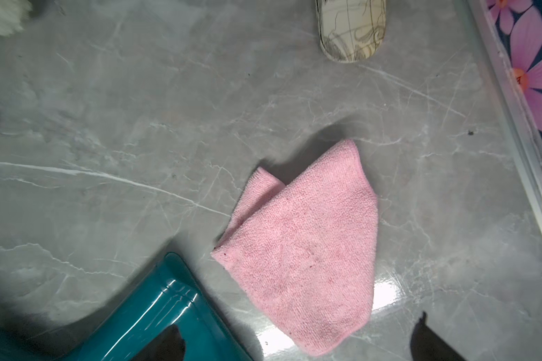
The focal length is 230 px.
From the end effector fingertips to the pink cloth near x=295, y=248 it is 134 millimetres.
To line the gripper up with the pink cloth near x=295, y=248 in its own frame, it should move 7 millimetres to the right and 51 millimetres down.
